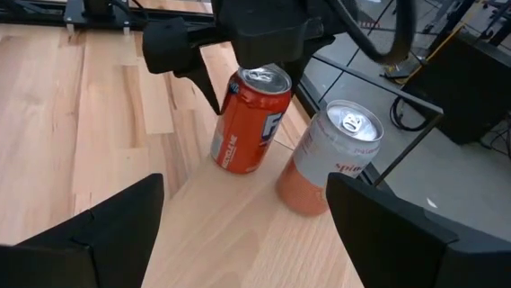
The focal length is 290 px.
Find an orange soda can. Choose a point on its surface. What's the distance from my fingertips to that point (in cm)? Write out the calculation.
Where the fingertips would meet: pixel (249, 183), depth ≈ 10.9 cm
Orange soda can: pixel (338, 146), depth ≈ 26.0 cm
Forward = object depth − fingertip depth = 26.0 − 10.9 = 15.1 cm
Right of the fingertips ≈ 9.4 cm
Down from the fingertips ≈ -0.7 cm
Straight-line distance = √(forward² + right² + down²) = √(15.1² + 9.4² + (-0.7)²) = 17.8 cm
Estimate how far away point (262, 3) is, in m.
0.210
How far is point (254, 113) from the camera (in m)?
0.288
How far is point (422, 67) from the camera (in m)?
2.120
